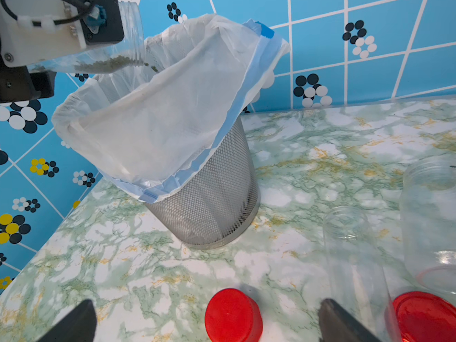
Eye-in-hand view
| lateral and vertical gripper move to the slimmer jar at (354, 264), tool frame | 8 inches to the right; 5 inches down |
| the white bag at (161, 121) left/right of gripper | left |
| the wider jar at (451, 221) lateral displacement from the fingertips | 12 inches to the right |
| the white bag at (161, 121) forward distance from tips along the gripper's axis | 6 inches |
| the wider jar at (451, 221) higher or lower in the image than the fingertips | higher |
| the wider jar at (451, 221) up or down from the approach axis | down |
